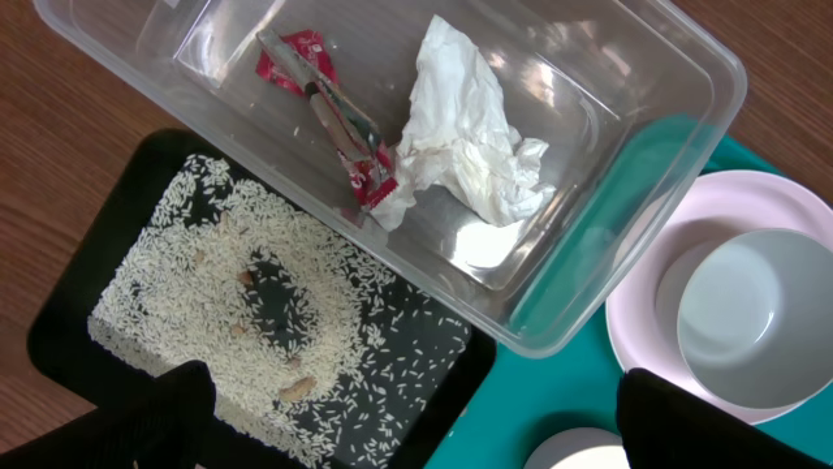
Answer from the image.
**Question:** State the distance between the gripper fingertips and the black tray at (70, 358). Roughly is fine. Reply in plain English.
**Answer:** roughly 13 in

**Question:** Left/right offset of the pale pink plate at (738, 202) with respect to the end effector? Roughly is fine. Reply in plain English.
**Answer:** Estimate: 9 in to the right.

**Question:** Would the hand remain short of the pale pink plate following a 4 in forward move along its axis? Return a boolean.
**Answer:** true

**Question:** find the forward offset of the white napkin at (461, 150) from the fingertips along the tool axis
Roughly is fine. Reply in plain English.
**Answer:** Around 7 in to go.

**Question:** Check whether the white napkin lies right of the TCP. Return a boolean.
**Answer:** true

